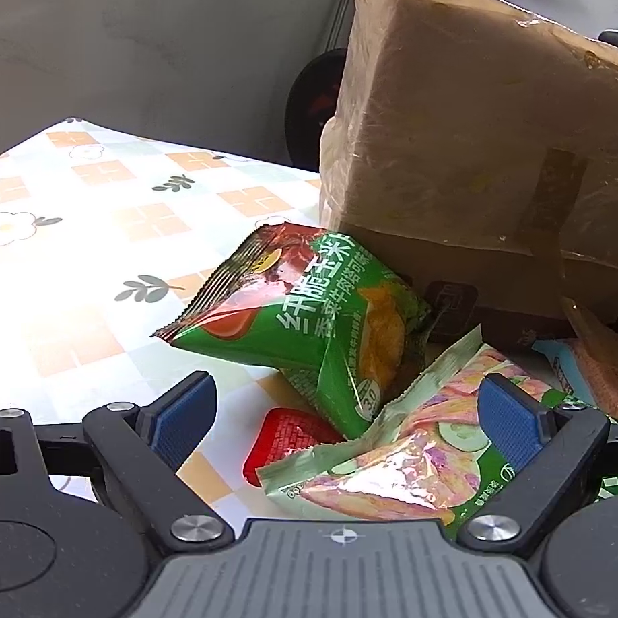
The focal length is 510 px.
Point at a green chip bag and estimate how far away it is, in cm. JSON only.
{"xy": [300, 303], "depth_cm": 23.8}
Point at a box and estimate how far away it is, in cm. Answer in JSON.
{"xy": [547, 184], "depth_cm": 27.5}
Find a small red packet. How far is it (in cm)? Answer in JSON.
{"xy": [289, 430], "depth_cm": 23.5}
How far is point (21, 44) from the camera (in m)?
0.81
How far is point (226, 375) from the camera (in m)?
0.28
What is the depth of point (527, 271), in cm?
30.4
